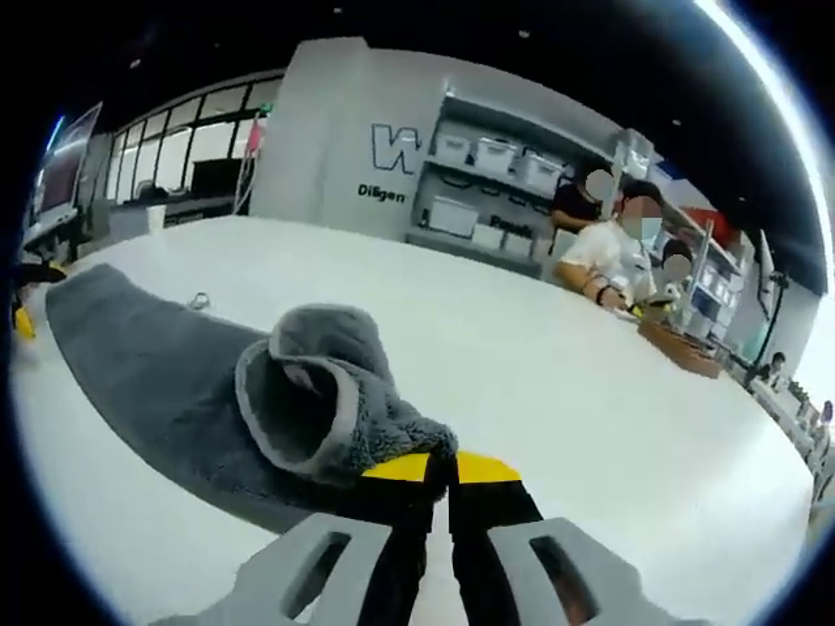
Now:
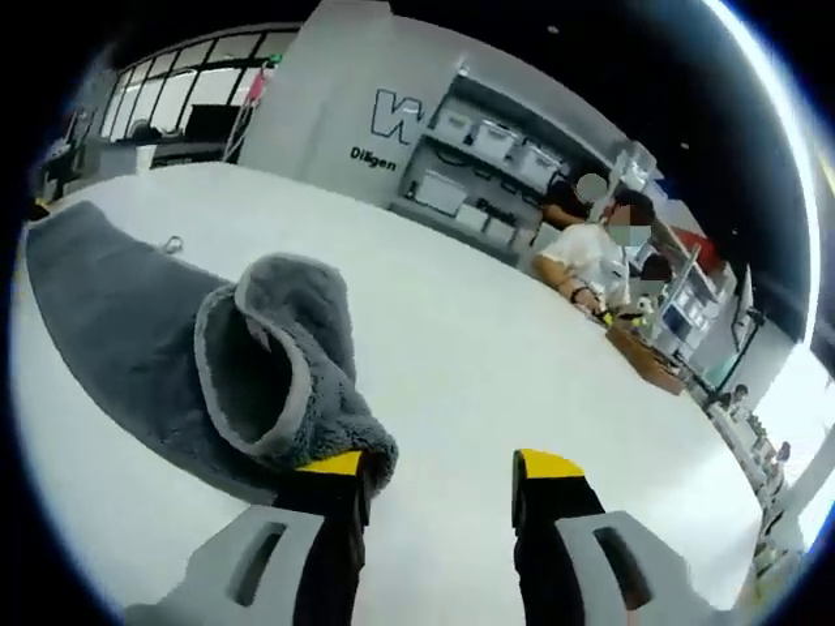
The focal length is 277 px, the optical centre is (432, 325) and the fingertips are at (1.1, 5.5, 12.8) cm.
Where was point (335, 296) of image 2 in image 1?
[367, 336]
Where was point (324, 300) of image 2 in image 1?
[356, 340]
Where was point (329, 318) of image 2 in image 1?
[364, 355]
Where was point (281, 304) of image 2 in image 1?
[315, 352]
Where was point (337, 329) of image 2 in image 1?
[373, 363]
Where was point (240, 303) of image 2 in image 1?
[275, 352]
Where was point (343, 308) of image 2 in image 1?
[377, 346]
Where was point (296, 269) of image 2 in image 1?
[324, 317]
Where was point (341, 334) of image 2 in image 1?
[378, 366]
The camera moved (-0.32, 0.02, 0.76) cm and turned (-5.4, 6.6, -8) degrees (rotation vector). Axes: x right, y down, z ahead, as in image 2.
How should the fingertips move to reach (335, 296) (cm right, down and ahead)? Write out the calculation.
Match in image 1: (367, 336)
Lens distortion: small
With the camera's turn undone = (367, 336) rotated by (5.4, -6.6, 8) degrees = (333, 298)
Shift in x = 333 - 335 = -2 px, too small to triangulate
Depth ≈ 18.6 cm
Right of the camera ≈ -6.8 cm
Down from the camera ≈ -2.0 cm
Offset = (right, down, depth) - fingertips = (-6.8, -2.0, 18.6) - (1.1, 5.5, 12.8) = (-7.9, -7.5, 5.8) cm
If I closed now, would that point be between the fingertips? no
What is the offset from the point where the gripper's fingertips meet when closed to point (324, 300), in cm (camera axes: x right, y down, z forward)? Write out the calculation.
Match in image 1: (356, 340)
Lens distortion: small
With the camera's turn undone = (356, 340) rotated by (5.4, -6.6, 8) degrees = (321, 301)
Shift in x = 321 - 324 = -3 px, too small to triangulate
Depth ≈ 17.9 cm
Right of the camera ≈ -7.5 cm
Down from the camera ≈ -1.7 cm
Offset = (right, down, depth) - fingertips = (-7.5, -1.7, 17.9) - (1.1, 5.5, 12.8) = (-8.6, -7.2, 5.1) cm
If I closed now, would that point be between the fingertips? no
